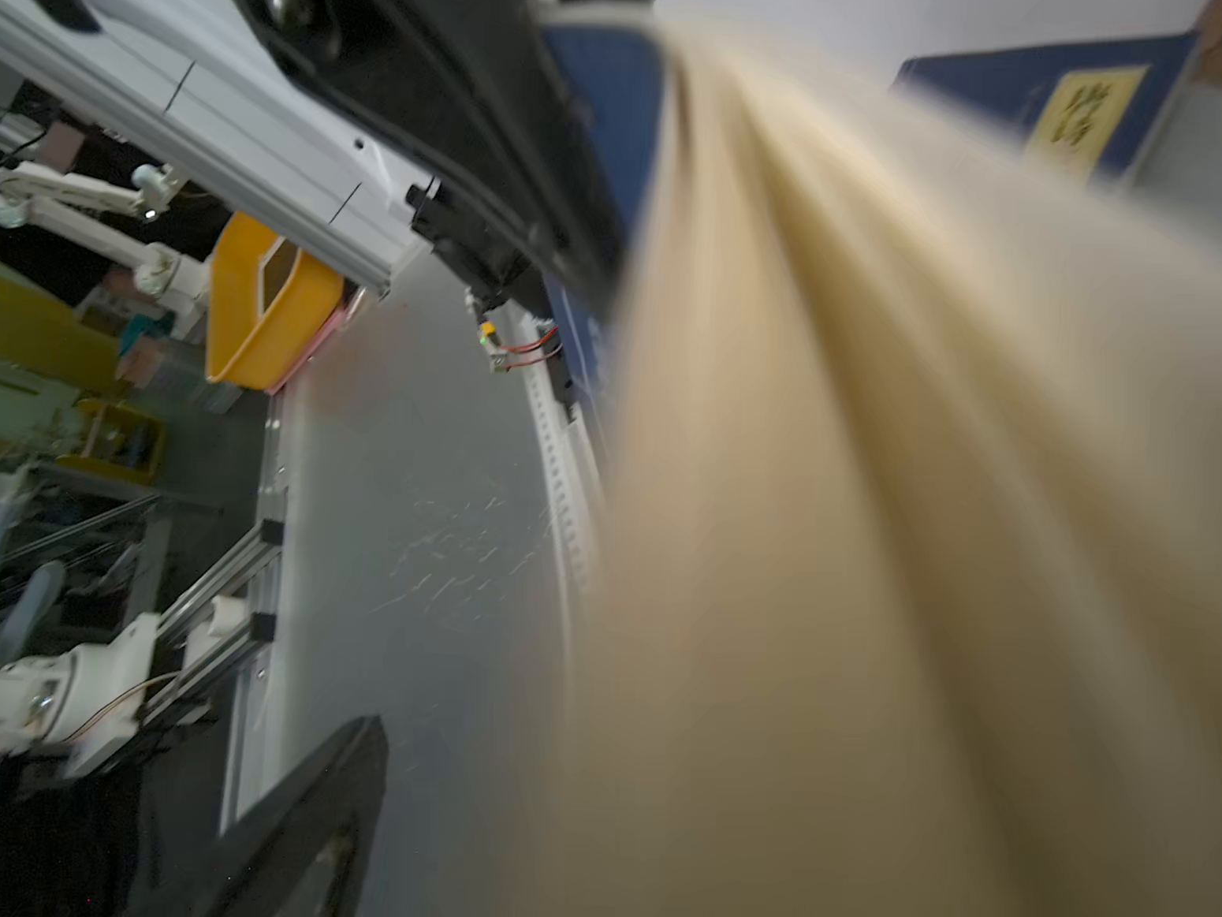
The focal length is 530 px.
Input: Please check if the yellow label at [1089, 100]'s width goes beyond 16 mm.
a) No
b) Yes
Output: b
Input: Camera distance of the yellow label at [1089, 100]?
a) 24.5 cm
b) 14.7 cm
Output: a
